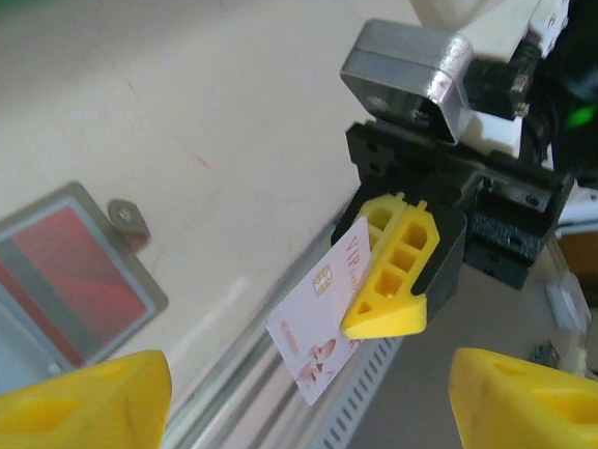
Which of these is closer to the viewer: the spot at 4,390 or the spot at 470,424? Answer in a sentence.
Checking the spot at 4,390 against the spot at 470,424, the one with less depth is the spot at 470,424.
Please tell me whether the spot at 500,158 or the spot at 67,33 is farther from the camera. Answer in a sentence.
Looking at the spot at 500,158 and the spot at 67,33, the one further back is the spot at 67,33.
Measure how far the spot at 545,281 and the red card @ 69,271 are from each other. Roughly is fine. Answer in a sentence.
The segment joining the spot at 545,281 and the red card @ 69,271 has a length of 747 millimetres.
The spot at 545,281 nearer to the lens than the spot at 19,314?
No.
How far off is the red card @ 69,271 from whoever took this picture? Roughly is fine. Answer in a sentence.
The red card @ 69,271 appears at a camera distance of 251 millimetres.
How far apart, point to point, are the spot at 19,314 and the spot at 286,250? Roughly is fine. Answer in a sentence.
The actual distance between the spot at 19,314 and the spot at 286,250 is close to 203 millimetres.
